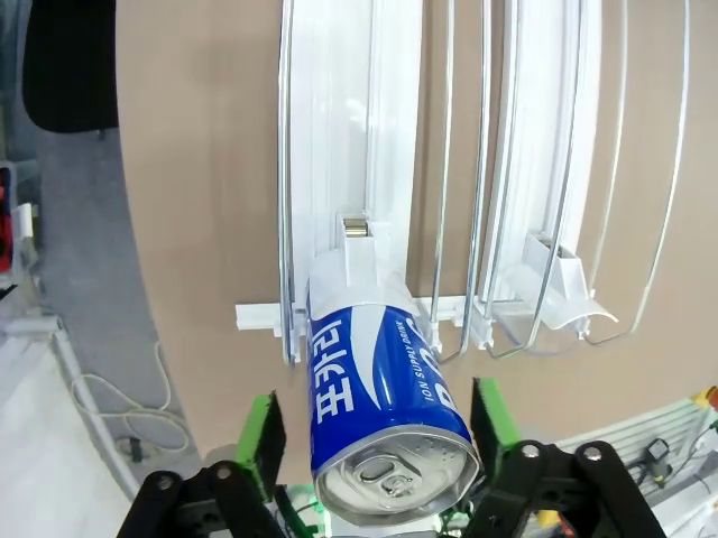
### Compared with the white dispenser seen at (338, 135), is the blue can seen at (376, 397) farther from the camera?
no

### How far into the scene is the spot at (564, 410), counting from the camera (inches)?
13.0 inches

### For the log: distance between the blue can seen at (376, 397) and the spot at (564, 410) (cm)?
29.1 centimetres

